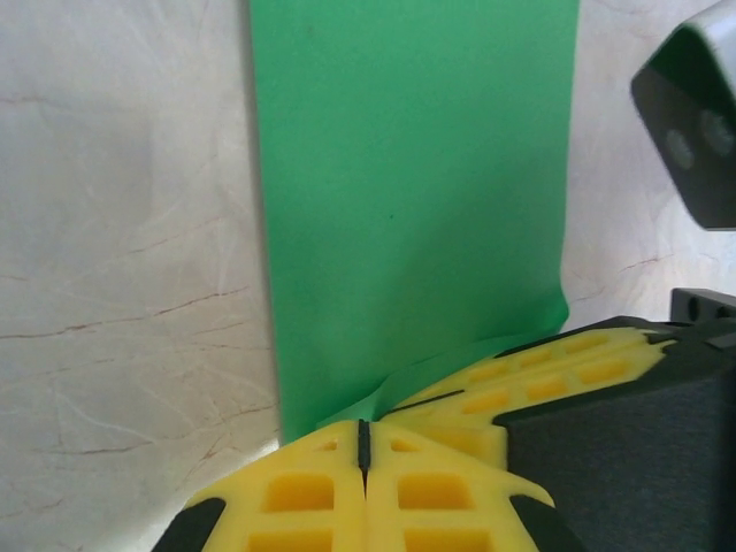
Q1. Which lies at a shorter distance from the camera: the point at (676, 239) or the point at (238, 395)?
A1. the point at (238, 395)

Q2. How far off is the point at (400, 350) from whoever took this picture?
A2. roughly 11.0 cm

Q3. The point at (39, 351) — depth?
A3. roughly 7.1 cm

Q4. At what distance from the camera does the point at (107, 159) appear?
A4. roughly 7.0 cm

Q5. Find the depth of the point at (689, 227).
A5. roughly 18.4 cm

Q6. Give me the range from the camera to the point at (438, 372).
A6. roughly 11.8 cm

